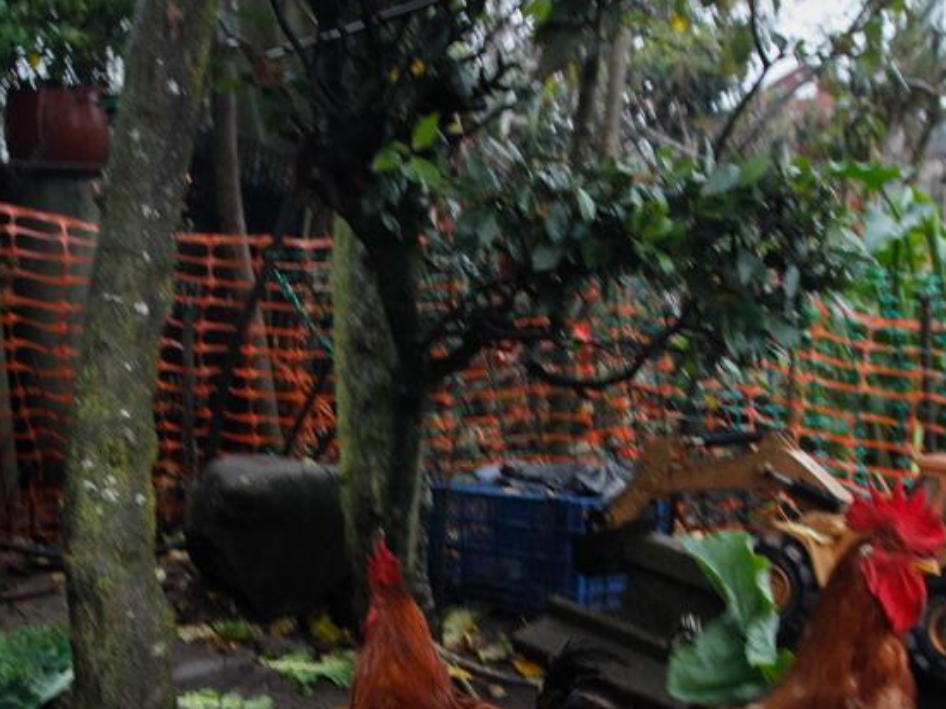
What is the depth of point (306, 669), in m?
3.613
